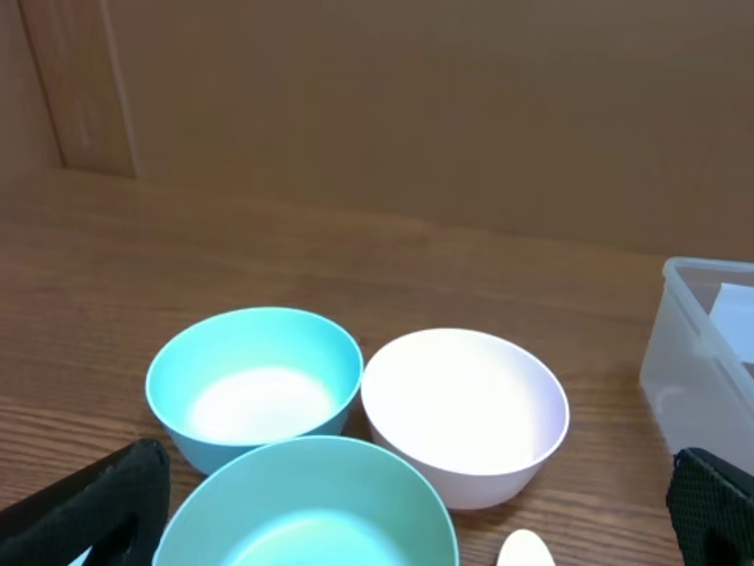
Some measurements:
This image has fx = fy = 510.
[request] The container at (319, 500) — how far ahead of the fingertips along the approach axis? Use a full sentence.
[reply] The approach depth from the fingertips to the container at (319, 500) is about 11.2 centimetres.
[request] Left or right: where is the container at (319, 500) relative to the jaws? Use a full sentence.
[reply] To reach the container at (319, 500), the hand has to go left.
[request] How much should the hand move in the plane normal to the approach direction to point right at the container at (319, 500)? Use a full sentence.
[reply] In the tool frame, pointing the fingers straight at the container at (319, 500) calls for a shift of 5.2 centimetres to the left and 13.9 centimetres down.
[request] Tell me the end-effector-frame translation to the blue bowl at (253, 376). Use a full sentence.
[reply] Using the gripper's own axes, the move from the fingertips to the blue bowl at (253, 376) is 11.6 centimetres to the left, 13.7 centimetres down and 21.3 centimetres forward.
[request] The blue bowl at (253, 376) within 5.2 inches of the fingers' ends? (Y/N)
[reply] N.
